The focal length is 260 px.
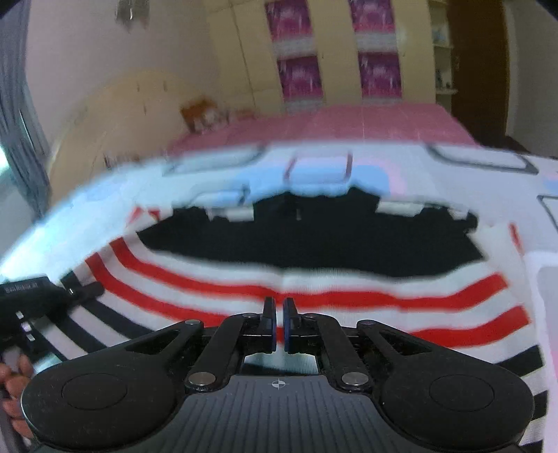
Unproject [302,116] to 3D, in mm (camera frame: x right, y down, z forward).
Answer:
(155, -867, 1661)

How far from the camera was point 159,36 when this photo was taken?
127.8cm

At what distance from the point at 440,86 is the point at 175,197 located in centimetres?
280.7

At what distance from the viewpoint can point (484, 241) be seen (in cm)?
21.0

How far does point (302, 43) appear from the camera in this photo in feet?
5.923

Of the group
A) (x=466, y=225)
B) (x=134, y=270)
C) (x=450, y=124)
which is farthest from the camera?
(x=450, y=124)

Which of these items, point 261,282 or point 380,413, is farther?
point 261,282

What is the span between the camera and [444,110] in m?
1.364

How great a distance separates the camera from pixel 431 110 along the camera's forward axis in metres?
1.383

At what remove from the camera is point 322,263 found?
235mm

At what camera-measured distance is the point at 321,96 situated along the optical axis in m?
2.104

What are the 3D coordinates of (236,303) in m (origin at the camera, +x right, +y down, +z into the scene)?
(-0.036, 0.052, 0.210)

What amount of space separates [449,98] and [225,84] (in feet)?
7.590

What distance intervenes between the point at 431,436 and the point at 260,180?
403 mm

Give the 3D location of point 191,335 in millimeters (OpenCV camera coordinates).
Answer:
(-29, 31, 78)

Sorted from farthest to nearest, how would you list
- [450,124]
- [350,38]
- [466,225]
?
[350,38], [450,124], [466,225]

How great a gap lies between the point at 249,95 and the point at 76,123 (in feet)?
5.720

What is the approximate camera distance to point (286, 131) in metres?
1.463

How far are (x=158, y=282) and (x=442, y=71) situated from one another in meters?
3.004

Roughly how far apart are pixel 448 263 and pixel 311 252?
13.3cm

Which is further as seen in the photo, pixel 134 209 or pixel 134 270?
pixel 134 209

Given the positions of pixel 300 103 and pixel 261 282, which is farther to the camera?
pixel 300 103

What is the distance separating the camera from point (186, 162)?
0.564 m
